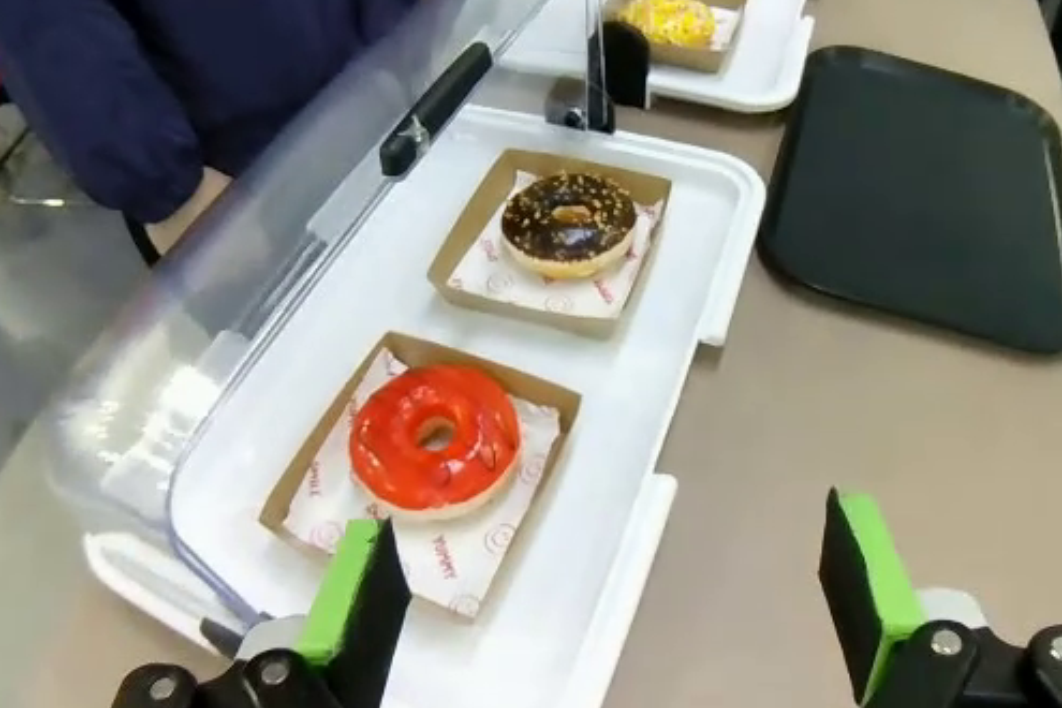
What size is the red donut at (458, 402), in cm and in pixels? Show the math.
Real size ≈ 9.3 cm
Endpoints: (350, 440), (518, 440)
Size in the image = 518 - 350 = 168 px
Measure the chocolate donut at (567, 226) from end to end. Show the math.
Real size ≈ 9.1 cm
Endpoints: (503, 226), (633, 226)
Size in the image = 633 - 503 = 130 px
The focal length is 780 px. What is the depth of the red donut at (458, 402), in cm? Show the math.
Distance = focal length · real size / size in the image = 780 · 9.3 / 168 = 43.2 cm
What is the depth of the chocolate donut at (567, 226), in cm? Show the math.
Distance = focal length · real size / size in the image = 780 · 9.1 / 130 = 54.6 cm
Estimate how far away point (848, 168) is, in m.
0.613
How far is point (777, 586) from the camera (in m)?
0.388
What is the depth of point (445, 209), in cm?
58.8
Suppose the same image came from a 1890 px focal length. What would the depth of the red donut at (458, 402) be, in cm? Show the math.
Distance = focal length · real size / size in the image = 1890 · 9.3 / 168 = 104.6 cm
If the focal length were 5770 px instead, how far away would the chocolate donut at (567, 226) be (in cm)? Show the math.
Distance = focal length · real size / size in the image = 5770 · 9.1 / 130 = 403.9 cm
